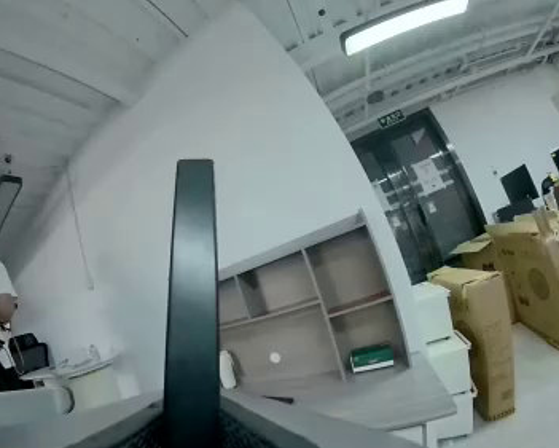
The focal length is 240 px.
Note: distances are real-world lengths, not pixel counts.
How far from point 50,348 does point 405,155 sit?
5153 mm

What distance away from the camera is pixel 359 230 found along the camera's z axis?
1.046 metres

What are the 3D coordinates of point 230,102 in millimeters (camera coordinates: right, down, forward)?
(-236, -676, 1289)

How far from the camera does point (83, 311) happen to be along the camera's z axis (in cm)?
141.9

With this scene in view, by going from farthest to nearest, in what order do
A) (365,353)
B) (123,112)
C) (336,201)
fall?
(123,112) → (336,201) → (365,353)

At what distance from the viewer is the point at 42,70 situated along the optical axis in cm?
99.5

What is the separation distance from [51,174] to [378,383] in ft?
9.660

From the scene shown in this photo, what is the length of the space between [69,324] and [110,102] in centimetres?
202.1

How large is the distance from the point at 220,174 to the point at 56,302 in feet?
6.793

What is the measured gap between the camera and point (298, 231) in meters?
1.107

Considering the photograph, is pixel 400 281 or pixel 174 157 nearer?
pixel 400 281

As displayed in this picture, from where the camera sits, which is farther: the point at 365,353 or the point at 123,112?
the point at 123,112

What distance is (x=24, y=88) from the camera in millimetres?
976

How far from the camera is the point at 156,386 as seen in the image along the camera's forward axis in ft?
3.797

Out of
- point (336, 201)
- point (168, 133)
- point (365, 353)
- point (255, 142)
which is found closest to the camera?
point (365, 353)

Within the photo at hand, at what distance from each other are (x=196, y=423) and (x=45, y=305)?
9.602 feet

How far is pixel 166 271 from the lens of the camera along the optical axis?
1254 mm

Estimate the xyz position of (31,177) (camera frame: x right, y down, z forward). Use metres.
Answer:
(-2.315, -0.593, 1.535)

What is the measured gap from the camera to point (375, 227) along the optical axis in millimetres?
1034

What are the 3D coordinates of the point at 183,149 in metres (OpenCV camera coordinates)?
(-0.531, -0.458, 1.331)

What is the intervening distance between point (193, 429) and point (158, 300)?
4.634ft

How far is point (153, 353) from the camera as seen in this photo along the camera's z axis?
3.942ft
